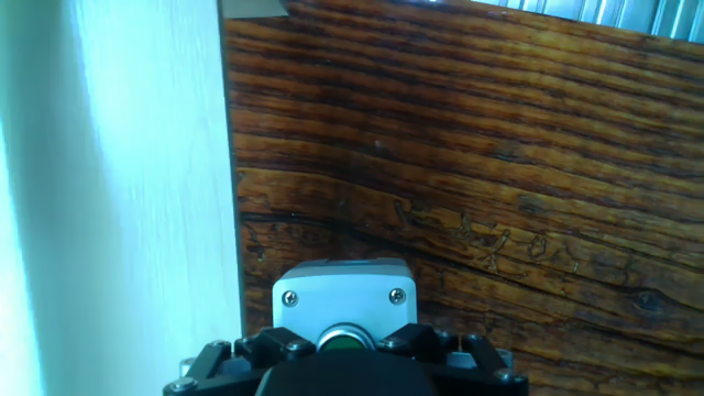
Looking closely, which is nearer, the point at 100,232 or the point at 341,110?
the point at 100,232

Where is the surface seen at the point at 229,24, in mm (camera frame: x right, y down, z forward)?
(-138, -184, 545)

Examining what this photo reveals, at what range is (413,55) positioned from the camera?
538 mm

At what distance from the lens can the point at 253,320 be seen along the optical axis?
581mm

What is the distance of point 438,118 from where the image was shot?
1.786 ft

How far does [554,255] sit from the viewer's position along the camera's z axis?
55.5 centimetres

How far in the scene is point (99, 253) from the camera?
0.315 meters

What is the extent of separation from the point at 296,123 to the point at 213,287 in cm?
27.8

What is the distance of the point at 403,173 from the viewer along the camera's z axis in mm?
553

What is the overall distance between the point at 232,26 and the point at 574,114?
383 millimetres

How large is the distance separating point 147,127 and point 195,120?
1.19 inches

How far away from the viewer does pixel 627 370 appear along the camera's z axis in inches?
22.22

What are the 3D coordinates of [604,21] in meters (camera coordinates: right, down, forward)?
(0.262, -0.181, 0.526)

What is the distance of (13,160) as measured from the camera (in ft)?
0.982

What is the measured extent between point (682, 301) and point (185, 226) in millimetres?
536

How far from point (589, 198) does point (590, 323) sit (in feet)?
0.467

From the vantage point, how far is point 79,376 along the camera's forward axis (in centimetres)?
32.4

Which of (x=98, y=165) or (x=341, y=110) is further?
(x=341, y=110)

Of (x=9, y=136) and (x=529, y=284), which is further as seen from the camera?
(x=529, y=284)

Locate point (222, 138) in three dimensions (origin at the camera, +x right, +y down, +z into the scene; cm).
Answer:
(-7.9, -3.3, 29.8)

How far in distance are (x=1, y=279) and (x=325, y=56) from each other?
14.30 inches
